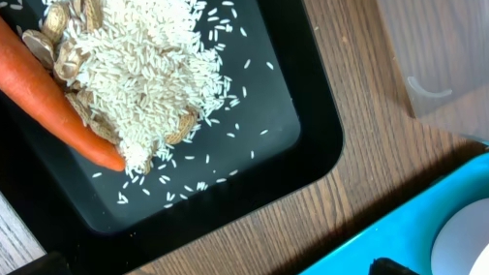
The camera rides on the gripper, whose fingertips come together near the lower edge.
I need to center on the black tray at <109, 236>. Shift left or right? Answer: I'm going with left.
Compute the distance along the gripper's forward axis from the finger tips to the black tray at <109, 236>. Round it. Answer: About 10 cm along the axis.
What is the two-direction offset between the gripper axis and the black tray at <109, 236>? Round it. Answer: Move the gripper 8 cm left and 7 cm down.
